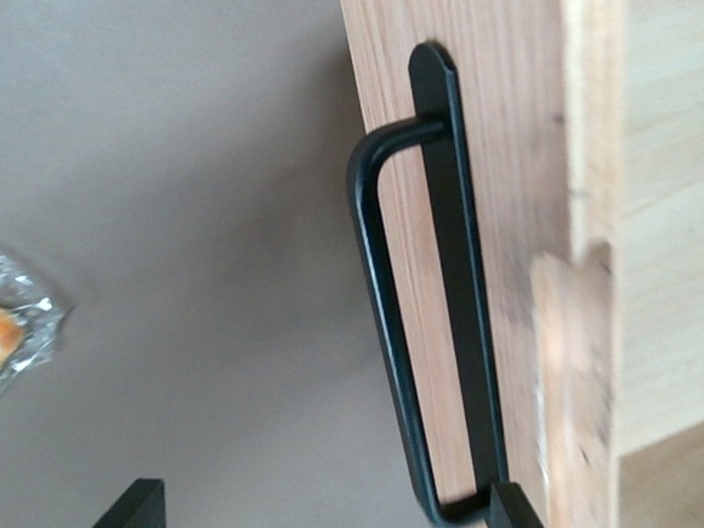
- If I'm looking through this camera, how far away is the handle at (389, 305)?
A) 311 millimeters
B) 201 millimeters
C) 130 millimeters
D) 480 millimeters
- B) 201 millimeters
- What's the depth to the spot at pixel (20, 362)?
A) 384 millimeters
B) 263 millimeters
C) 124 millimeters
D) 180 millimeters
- A) 384 millimeters
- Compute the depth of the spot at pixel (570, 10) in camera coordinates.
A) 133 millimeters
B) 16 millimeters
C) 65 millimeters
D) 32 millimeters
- A) 133 millimeters
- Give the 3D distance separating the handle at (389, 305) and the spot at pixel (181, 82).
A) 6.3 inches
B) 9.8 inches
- B) 9.8 inches
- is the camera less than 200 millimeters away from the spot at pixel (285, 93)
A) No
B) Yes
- A) No
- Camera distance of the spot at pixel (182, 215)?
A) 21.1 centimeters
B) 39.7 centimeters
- B) 39.7 centimeters
